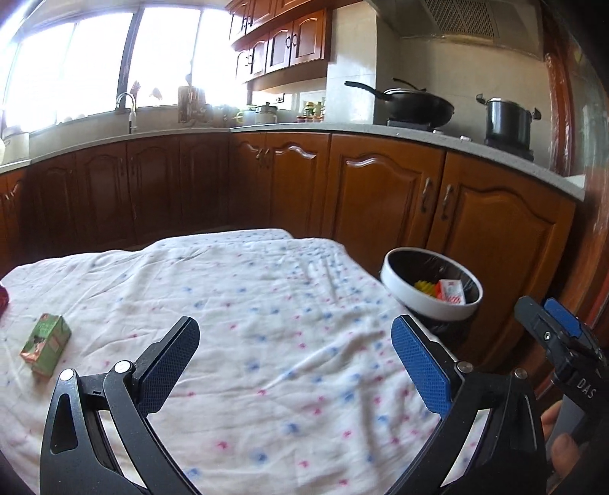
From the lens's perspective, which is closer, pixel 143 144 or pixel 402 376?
pixel 402 376

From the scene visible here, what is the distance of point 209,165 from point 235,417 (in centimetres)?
153.0

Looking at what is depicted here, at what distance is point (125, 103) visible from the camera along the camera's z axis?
47.43 inches

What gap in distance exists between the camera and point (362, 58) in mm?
860

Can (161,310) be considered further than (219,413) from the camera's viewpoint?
Yes

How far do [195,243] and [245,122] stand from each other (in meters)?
1.418

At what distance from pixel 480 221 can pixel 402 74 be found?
38.92 inches

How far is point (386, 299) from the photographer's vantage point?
12.46 inches

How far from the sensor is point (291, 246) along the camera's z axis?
1.522 feet

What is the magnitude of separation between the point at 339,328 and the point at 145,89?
2.103m

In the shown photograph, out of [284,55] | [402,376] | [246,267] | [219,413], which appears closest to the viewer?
[219,413]

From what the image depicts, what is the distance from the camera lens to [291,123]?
3.113 ft

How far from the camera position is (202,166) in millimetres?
1393

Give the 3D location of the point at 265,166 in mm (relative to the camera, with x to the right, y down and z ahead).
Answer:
(-150, -442, 1194)

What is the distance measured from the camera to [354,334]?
258mm

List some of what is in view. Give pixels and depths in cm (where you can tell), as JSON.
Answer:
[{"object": "wok", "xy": [415, 104], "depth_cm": 68.4}, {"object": "round white-rimmed trash bin", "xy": [431, 283]}, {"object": "white dotted cloth", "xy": [266, 305], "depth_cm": 30.3}, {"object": "small green carton", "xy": [46, 344]}, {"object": "pot", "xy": [508, 119]}, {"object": "sink tap", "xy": [133, 118], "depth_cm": 122.1}]

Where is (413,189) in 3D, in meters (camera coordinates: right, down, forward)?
(0.367, -0.184, 0.638)

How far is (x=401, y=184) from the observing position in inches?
26.13
